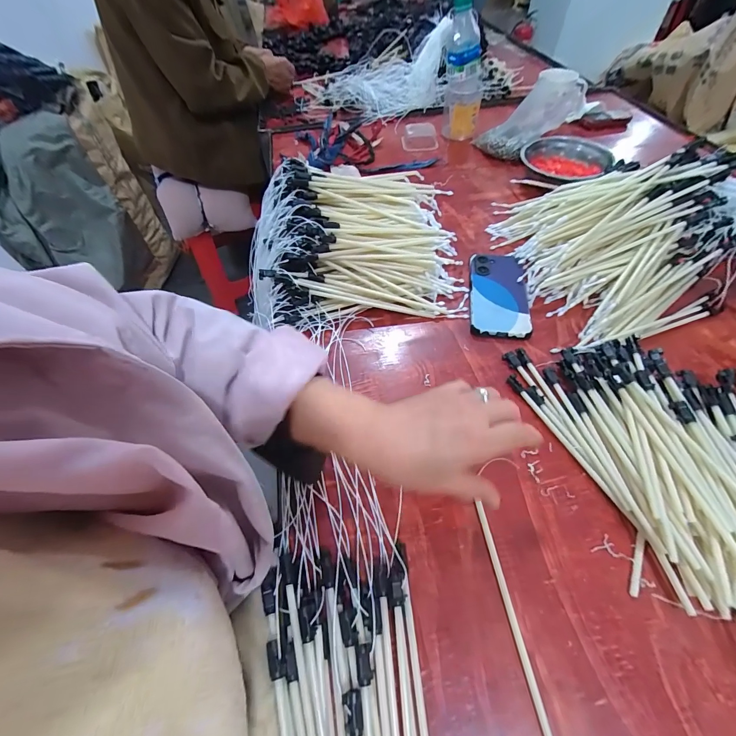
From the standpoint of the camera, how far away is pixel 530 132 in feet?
2.37

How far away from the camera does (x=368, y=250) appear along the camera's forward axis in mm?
469

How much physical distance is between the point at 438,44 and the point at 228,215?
2.474 feet

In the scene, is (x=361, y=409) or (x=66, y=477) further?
(x=361, y=409)

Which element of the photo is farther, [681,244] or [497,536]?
[681,244]

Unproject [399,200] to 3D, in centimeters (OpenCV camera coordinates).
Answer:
(5.1, -26.9, 54.5)

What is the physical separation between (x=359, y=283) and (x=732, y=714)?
517mm

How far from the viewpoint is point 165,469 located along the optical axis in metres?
0.16

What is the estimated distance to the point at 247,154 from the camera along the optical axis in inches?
39.64

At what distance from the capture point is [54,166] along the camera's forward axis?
1.07 metres

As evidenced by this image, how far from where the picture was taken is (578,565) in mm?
301

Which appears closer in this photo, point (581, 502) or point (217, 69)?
point (581, 502)

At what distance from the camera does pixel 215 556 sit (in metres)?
0.24

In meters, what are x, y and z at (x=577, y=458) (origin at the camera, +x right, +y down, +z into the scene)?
(0.217, 0.093, 0.349)

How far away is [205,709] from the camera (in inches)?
6.41

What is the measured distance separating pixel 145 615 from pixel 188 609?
21 mm

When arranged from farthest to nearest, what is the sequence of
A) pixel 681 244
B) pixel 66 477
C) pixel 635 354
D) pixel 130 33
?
pixel 130 33 > pixel 681 244 > pixel 635 354 > pixel 66 477

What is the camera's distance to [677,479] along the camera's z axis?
30.7 cm

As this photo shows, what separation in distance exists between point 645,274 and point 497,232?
0.741ft

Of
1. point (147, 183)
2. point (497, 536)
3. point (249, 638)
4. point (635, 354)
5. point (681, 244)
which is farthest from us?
point (147, 183)

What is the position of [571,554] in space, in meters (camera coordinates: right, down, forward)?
(0.184, 0.168, 0.305)

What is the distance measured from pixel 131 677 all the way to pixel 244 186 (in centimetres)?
116.0

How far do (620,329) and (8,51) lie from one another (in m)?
1.81
